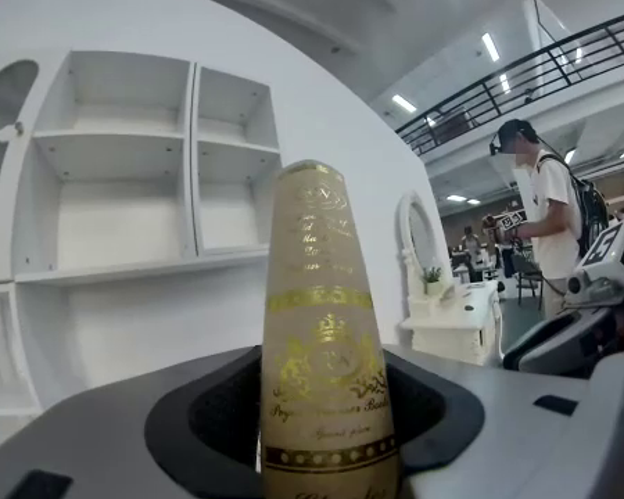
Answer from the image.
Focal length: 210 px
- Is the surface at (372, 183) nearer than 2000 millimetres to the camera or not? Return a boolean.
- True
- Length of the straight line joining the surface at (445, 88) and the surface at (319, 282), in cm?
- 595.1 centimetres
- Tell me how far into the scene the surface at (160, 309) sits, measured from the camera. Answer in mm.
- 578 millimetres
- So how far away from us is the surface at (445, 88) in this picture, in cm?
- 355.6 centimetres
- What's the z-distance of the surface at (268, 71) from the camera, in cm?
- 97.8 centimetres
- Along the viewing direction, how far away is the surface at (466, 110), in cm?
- 298.5 centimetres
